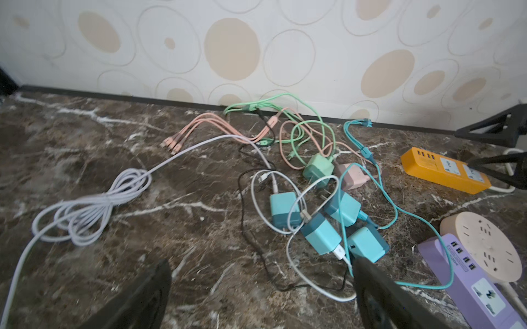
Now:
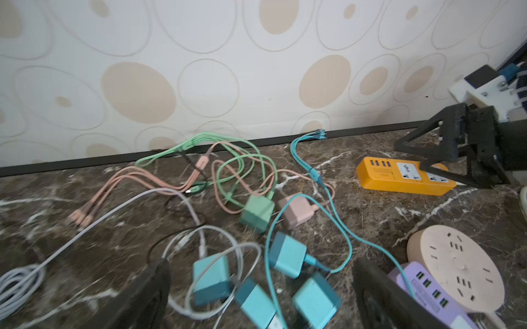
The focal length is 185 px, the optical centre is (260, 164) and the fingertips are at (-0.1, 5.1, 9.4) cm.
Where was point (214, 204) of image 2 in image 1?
[279, 158]
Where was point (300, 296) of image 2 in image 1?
[357, 237]
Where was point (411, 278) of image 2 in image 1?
[447, 244]
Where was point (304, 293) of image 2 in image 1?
[360, 235]
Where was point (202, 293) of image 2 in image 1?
[280, 217]
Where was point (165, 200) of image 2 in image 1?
[239, 146]
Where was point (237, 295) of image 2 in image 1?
[311, 223]
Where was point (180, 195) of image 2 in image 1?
[252, 144]
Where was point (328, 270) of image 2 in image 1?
[376, 226]
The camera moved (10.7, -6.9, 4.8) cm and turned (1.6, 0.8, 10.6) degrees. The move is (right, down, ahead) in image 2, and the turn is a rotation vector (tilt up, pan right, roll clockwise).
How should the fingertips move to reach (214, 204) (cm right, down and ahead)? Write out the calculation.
In image 1: (279, 158)
Lens distortion: small
Corrected for the turn = (279, 158) rotated by (-1.6, -0.8, -10.6) degrees = (275, 160)
Disparity in x = 275 − 214 = 61 px
Pixels from centre = 275 − 260 = 15 px
Depth = (focal length × move right − pixels from centre × move ahead) ÷ disparity = (185 × 10.7 − 15 × 4.8) ÷ 61 = (1979.5 − 72) ÷ 61 = 1907.5 ÷ 61 = 31.3 cm
Right of the camera ≈ -7.9 cm
Down from the camera ≈ 6.4 cm
Offset = (right, down, depth) − fingertips = (-7.9, 6.4, 31.3) − (-0.1, 5.1, 9.4) = (-7.8, 1.3, 21.9) cm
Between the fingers? no
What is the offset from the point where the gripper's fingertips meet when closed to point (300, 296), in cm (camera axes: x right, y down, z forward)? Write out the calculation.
In image 1: (357, 237)
Lens distortion: small
Corrected for the turn = (357, 237) rotated by (-1.6, -0.8, -10.6) degrees = (367, 223)
Disparity in y = 223 − 296 = -73 px
Pixels from centre = 223 − 164 = 59 px
Depth = (focal length × move down − pixels from centre × move ahead) ÷ disparity = (185 × (-6.9) − 59 × 4.8) ÷ (-73) = (-1276.5 − 283.2) ÷ (-73) = -1559.7 ÷ (-73) = 21.4 cm
Right of the camera ≈ 4.7 cm
Down from the camera ≈ 14.4 cm
Offset = (right, down, depth) − fingertips = (4.7, 14.4, 21.4) − (-0.1, 5.1, 9.4) = (4.8, 9.3, 12.0) cm
Between the fingers? no
